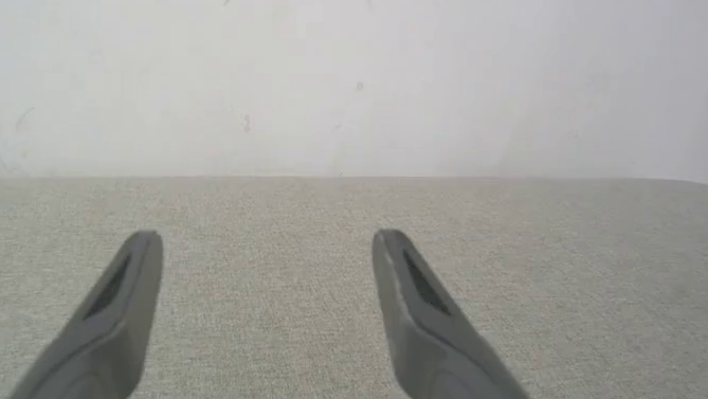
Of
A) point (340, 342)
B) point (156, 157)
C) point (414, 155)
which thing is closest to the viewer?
point (340, 342)

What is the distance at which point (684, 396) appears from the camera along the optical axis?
0.281 metres

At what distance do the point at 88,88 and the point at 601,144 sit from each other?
64.8 centimetres

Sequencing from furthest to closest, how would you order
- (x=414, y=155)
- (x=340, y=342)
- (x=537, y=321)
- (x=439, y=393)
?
1. (x=414, y=155)
2. (x=537, y=321)
3. (x=340, y=342)
4. (x=439, y=393)

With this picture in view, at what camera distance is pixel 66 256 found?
0.966ft

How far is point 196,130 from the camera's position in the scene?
537mm

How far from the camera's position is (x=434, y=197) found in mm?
433

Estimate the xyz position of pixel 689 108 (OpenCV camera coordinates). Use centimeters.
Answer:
(45.4, -12.6, 76.1)

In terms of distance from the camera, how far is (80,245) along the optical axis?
308 mm

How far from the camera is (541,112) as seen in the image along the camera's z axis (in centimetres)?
68.2

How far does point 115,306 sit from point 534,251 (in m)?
0.342

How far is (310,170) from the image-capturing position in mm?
611

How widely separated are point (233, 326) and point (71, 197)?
180mm

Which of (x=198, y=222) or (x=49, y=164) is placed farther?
(x=49, y=164)

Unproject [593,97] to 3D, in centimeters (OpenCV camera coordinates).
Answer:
(30.0, -13.0, 69.7)

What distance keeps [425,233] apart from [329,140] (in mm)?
250

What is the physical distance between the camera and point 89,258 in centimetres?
29.8

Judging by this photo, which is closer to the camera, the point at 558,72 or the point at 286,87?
the point at 286,87

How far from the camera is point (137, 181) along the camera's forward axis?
0.388 m

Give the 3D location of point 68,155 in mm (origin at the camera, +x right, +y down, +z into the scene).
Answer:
(-294, -45, 504)

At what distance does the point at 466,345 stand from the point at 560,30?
62.7 cm

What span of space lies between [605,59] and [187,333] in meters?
0.615

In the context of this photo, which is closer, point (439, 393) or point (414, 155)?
point (439, 393)
